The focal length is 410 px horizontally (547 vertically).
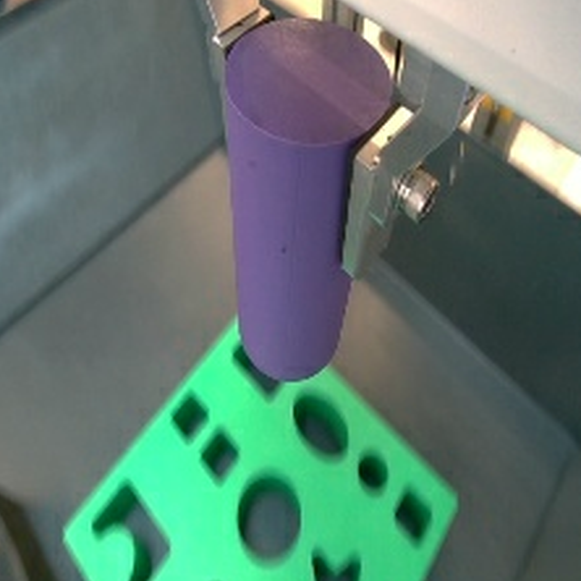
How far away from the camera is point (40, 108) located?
1.496ft

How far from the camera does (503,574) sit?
36.1 centimetres

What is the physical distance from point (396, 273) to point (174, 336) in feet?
0.867

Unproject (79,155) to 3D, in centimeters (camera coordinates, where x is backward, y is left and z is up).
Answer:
(-48.6, 25.7, 12.4)

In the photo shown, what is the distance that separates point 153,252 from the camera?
1.652 feet

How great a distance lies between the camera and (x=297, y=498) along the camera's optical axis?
1.136 ft

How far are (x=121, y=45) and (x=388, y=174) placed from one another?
1.647 ft

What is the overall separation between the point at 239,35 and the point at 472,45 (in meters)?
0.082

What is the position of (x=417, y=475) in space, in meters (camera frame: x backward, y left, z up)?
(-0.347, -0.107, -0.117)

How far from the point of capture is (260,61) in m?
0.120

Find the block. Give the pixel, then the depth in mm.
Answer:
[265,519], 371 mm

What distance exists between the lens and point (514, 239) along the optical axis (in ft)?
1.206

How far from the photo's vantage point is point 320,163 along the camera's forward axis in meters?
0.108

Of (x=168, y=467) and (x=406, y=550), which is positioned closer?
(x=406, y=550)

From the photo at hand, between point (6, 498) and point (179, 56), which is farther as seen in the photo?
point (179, 56)

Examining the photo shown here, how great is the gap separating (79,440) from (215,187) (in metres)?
0.287

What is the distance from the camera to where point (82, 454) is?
15.70 inches

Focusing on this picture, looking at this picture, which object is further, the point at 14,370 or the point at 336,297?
the point at 14,370
